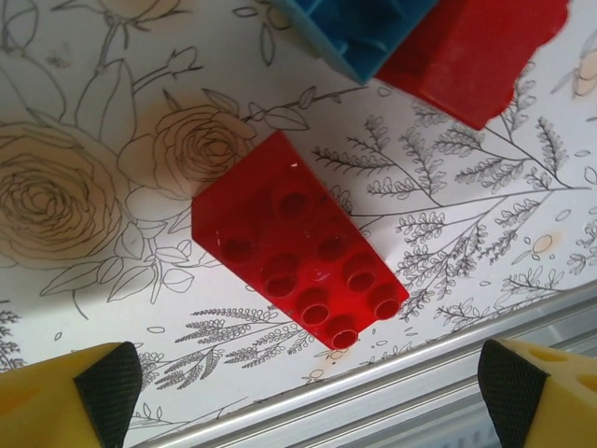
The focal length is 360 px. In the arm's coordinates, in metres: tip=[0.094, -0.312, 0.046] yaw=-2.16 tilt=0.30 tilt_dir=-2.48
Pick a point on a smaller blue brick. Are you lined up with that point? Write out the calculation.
Smaller blue brick: pixel (355, 35)
Spot straight below the gripper: (297, 326)
Offset right in the image ≈ 0.014 m
Offset up in the image ≈ 0.073 m
Image right, in the arm's axes = (cos(yaw), sin(yaw)) = (cos(-2.16), sin(-2.16)) = (-0.556, -0.831)
Image up, in the arm's axes = (-sin(yaw), cos(yaw)) = (0.831, -0.556)
Move = offset right · image right + offset up · image up = 0.014 · (-0.556, -0.831) + 0.073 · (0.831, -0.556) = (0.053, -0.052) m
New position = tip + move = (0.094, -0.312) + (0.053, -0.052) = (0.147, -0.364) m
Distance to move = √(0.053² + (-0.052)²) = 0.074 m
Lined up (within 0.02 m)? 0.074 ≥ 0.02, so no
